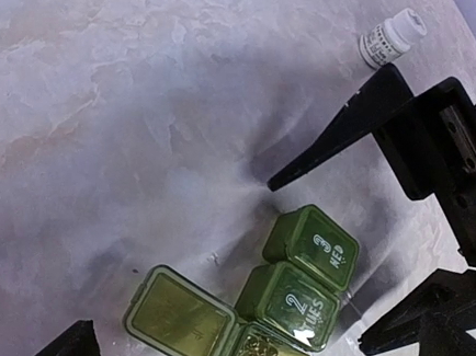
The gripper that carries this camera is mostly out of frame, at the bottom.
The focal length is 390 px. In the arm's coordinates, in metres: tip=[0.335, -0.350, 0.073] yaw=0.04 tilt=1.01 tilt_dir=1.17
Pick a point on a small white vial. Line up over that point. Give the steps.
Small white vial: at (400, 31)
Going straight down, the gripper lands at: (189, 335)
Gap right in the image ≈ 0.144 m
Gap up in the image ≈ 0.193 m
Image right, in the arm's axes = (cos(yaw), sin(yaw)) = (cos(0.04), sin(0.04)) = (0.999, 0.040)
Image up, in the arm's axes = (-sin(yaw), cos(yaw)) = (-0.040, 0.999)
Move = gap right × image right + gap up × image up = 0.144 × (0.999, 0.040) + 0.193 × (-0.040, 0.999) = (0.136, 0.199) m
New position = tip + move = (0.335, -0.350) + (0.136, 0.199) = (0.471, -0.151) m
Length of the move = √(0.136² + 0.199²) = 0.241 m
Lined up before moving (within 0.02 m)? 0.241 ≥ 0.02, so no
